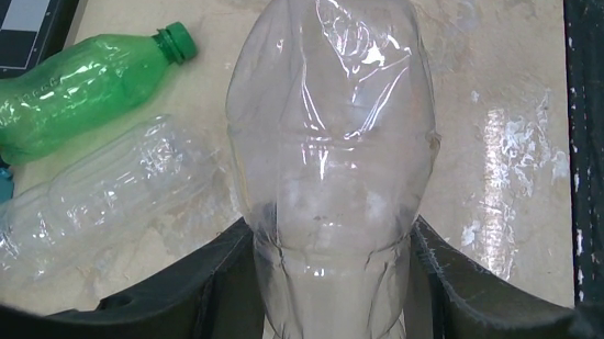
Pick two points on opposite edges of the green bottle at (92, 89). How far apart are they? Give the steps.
True span ≈ 5.9 cm
Edge pixels: (72, 47), (107, 120)
Span in pixels = √((107 - 72)² + (120 - 47)²) = 81 px
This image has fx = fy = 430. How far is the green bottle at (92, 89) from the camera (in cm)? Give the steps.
Distance from the camera = focal length × true span / span in pixels = 430 × 5.9 / 81 = 31.3 cm
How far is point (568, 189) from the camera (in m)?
0.311
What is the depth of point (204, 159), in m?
0.319
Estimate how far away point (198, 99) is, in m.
0.356
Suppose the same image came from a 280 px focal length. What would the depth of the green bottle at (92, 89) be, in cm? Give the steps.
Distance from the camera = focal length × true span / span in pixels = 280 × 5.9 / 81 = 20.4 cm
